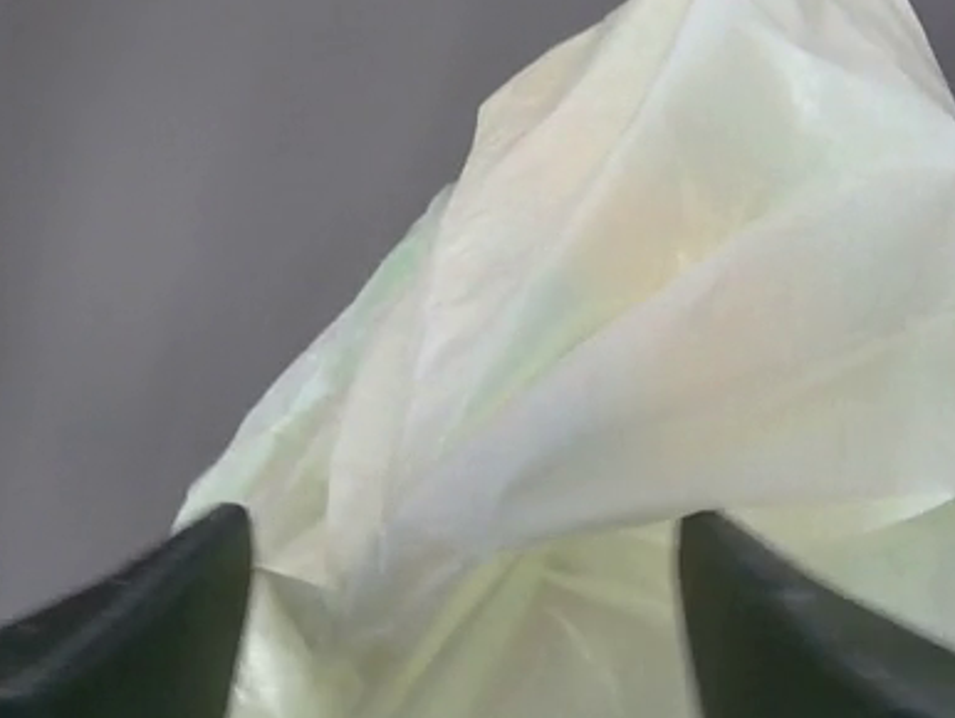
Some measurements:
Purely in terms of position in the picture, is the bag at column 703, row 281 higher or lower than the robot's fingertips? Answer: Higher.
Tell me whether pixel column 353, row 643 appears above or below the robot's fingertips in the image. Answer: Below.
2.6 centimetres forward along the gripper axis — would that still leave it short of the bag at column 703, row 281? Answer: Yes.
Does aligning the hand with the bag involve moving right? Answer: Yes.
